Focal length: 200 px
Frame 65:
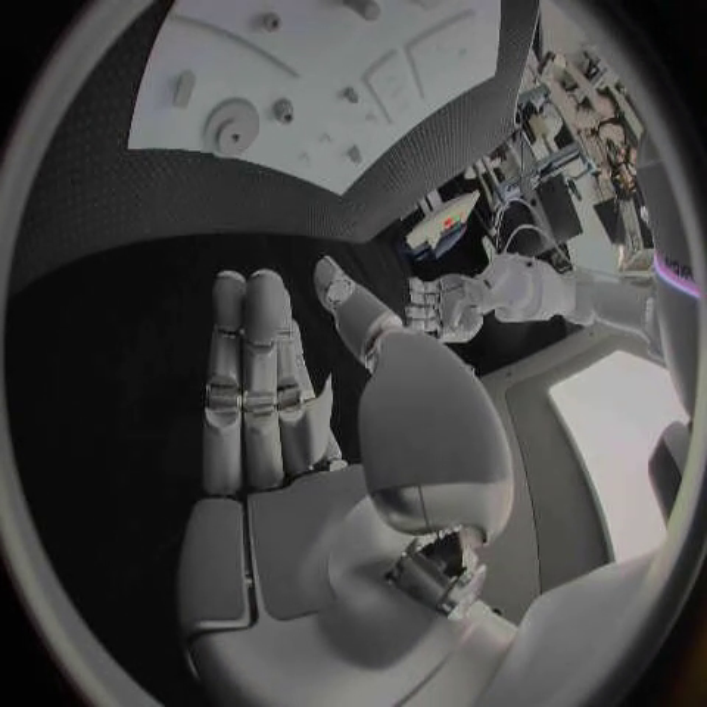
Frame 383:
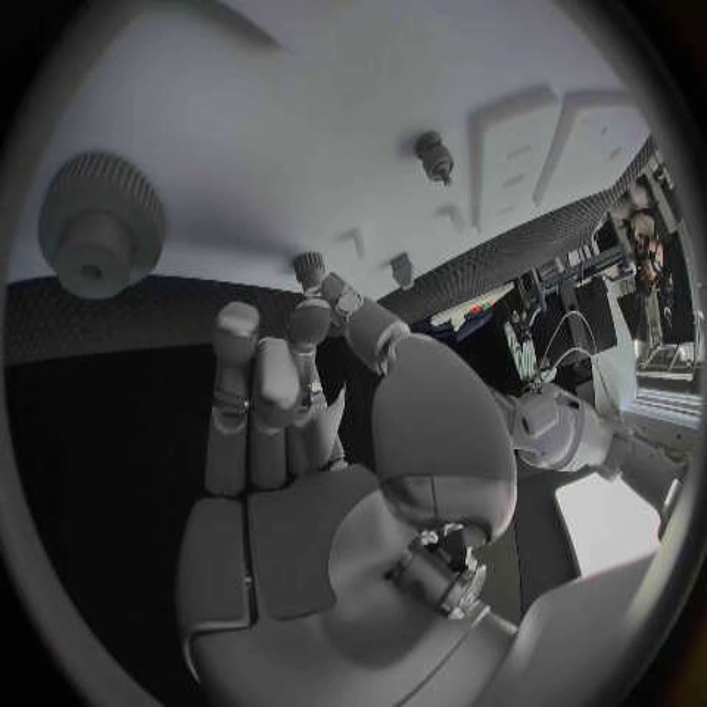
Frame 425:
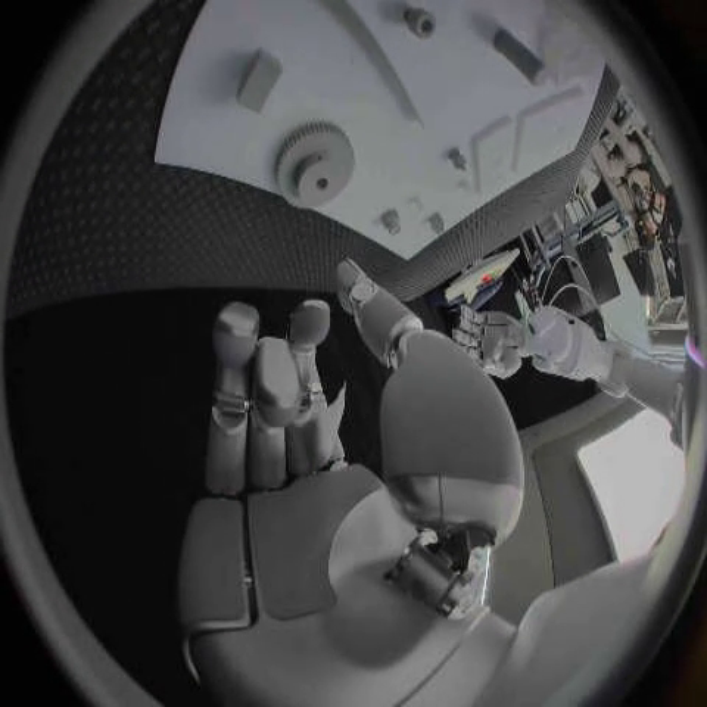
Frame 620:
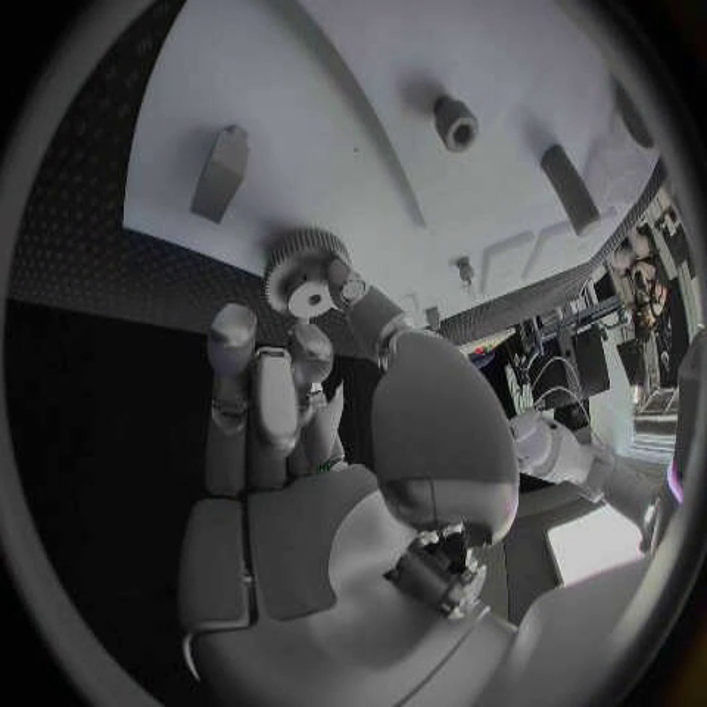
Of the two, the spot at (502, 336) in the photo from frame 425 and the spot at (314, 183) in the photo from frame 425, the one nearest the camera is the spot at (314, 183) in the photo from frame 425.
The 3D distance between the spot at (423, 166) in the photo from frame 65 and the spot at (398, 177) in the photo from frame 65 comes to 0.077 m.
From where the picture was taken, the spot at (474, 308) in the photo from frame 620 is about 0.314 m away.
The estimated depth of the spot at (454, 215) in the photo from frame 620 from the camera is 0.099 m.
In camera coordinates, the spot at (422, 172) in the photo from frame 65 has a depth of 0.442 m.
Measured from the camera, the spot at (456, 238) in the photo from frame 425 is 0.359 m away.
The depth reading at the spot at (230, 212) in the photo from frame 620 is 0.084 m.
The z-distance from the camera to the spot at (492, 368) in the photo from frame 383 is 2.191 m.
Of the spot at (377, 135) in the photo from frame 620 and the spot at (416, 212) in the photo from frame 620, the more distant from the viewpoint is the spot at (416, 212) in the photo from frame 620.
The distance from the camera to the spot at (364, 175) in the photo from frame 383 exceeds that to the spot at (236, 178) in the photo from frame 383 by 0.021 m.
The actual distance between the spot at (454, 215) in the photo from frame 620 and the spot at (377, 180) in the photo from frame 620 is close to 0.051 m.
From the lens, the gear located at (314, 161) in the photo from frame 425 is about 0.109 m away.
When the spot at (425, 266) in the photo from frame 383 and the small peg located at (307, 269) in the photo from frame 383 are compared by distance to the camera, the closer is the small peg located at (307, 269) in the photo from frame 383.
